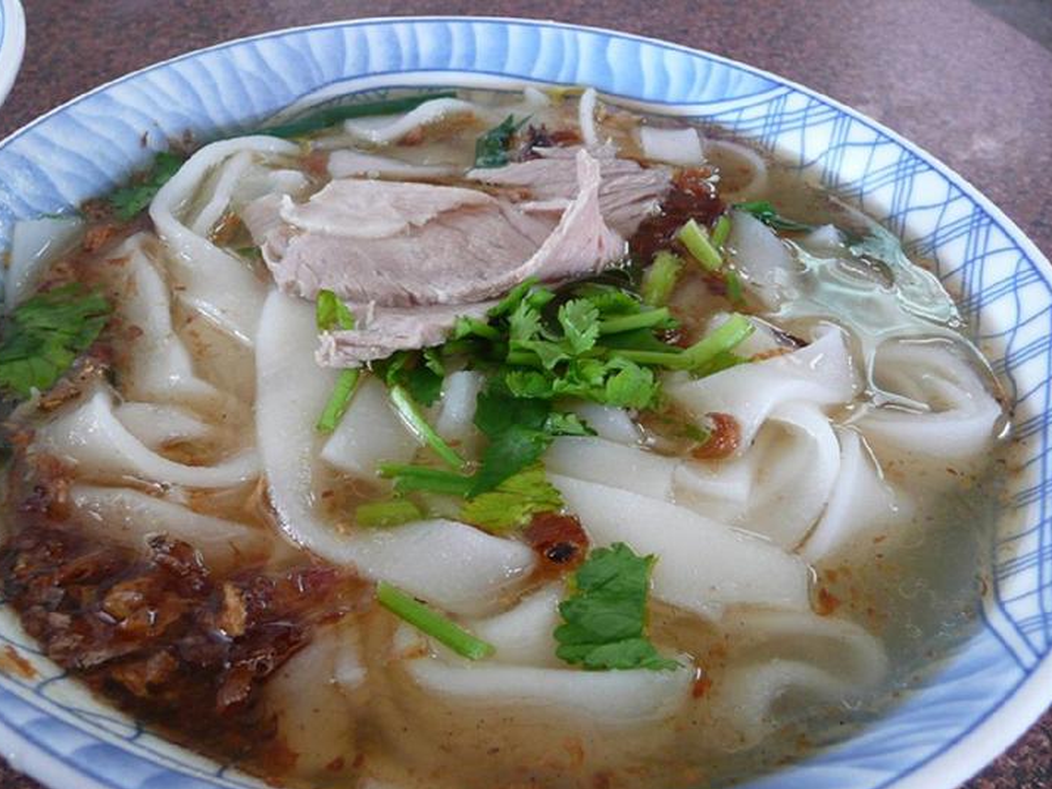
**If you measured straight from the herb garnish located at <609, 614> to the sliced pork located at <430, 253> with a ruler, what would you get?
a) 7.9 centimetres
b) 14.3 centimetres
c) 4.3 centimetres
d) 2.4 centimetres**
a

**Given the sliced pork located at <430, 253> and the herb garnish located at <609, 614>, return the one closer to the camera.
a) the herb garnish
b) the sliced pork**
a

